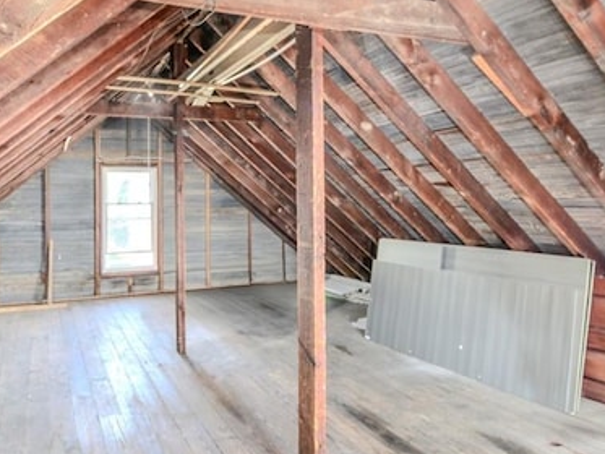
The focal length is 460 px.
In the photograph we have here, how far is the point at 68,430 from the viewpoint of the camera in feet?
9.00

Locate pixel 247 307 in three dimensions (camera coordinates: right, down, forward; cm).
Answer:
(-77, 105, 612)

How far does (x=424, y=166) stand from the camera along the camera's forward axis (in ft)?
12.3

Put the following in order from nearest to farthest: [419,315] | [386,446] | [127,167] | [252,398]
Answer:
[386,446]
[252,398]
[419,315]
[127,167]

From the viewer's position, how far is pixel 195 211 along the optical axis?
23.2 ft

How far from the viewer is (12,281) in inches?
228

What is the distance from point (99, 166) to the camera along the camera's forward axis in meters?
6.28

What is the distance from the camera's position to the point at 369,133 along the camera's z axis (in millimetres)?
3615

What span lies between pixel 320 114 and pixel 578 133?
147 centimetres

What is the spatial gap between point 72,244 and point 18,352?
240 cm

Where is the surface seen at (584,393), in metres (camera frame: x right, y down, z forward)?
(1.97, 1.18, 3.75)

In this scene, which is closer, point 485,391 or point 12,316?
point 485,391

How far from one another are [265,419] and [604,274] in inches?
105

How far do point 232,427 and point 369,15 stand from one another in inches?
97.5

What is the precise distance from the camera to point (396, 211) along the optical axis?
4.54 meters

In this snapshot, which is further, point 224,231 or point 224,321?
point 224,231

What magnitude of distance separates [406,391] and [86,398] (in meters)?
2.36

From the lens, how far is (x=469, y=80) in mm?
2745

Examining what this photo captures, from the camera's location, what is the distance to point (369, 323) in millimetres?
4983

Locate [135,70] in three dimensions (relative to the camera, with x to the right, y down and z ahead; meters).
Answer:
(-1.41, -1.32, 3.64)

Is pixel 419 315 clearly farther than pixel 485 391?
Yes

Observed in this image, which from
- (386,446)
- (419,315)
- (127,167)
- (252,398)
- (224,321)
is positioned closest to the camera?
(386,446)

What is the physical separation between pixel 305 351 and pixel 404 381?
6.04 feet
